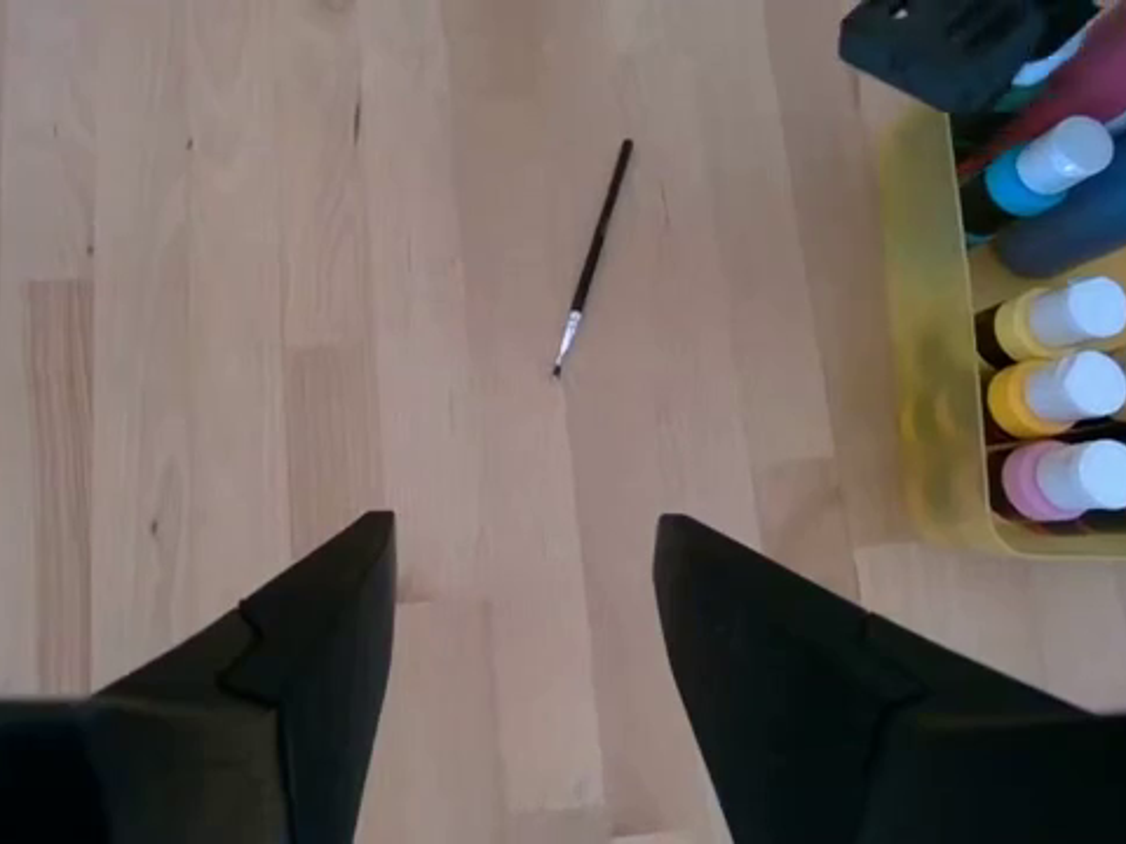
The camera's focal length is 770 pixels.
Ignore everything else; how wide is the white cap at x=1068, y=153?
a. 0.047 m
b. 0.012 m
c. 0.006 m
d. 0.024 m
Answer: d.
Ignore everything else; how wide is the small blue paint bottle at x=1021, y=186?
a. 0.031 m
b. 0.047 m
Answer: a.
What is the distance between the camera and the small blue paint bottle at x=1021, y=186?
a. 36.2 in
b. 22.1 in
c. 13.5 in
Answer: c.
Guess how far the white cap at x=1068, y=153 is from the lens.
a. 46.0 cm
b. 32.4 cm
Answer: b.
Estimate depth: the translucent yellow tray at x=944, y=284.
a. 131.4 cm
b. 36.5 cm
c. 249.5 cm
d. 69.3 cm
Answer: b.
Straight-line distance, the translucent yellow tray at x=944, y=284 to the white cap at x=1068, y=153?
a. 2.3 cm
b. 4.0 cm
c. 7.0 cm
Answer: c.
